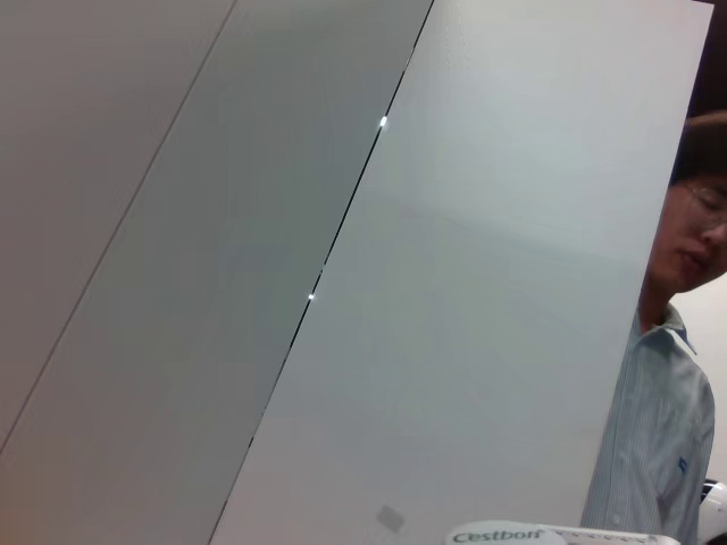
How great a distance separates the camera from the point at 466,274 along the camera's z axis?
0.92m

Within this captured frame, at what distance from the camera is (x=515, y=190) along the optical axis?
0.95m

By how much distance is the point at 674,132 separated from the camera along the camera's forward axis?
94.6 centimetres

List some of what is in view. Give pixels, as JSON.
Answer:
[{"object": "white cap", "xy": [534, 534]}, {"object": "person", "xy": [670, 376]}]

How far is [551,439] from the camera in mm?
831

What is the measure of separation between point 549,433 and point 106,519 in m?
0.50

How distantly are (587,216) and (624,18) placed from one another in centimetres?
31.9

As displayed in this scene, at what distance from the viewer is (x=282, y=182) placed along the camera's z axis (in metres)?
0.78

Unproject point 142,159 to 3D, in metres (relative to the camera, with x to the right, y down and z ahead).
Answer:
(-0.171, -0.092, 0.556)

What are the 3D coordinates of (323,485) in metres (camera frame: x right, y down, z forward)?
(-0.040, 0.258, 0.847)

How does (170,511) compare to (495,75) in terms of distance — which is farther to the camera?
(495,75)

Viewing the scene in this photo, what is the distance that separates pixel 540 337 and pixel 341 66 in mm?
415

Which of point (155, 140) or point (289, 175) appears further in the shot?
point (289, 175)

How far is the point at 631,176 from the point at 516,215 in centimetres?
16.1

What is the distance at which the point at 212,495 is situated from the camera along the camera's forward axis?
82.1 centimetres

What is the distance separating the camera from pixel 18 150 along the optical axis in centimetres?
44.6

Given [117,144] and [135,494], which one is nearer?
[117,144]

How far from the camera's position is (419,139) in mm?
999
